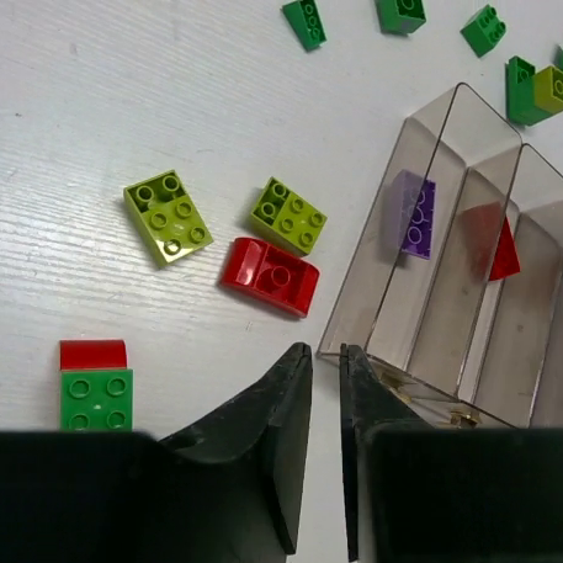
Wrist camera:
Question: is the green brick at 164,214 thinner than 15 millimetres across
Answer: No.

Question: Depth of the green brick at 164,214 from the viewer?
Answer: It's 270 millimetres away.

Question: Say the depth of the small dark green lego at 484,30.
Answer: 449 millimetres.

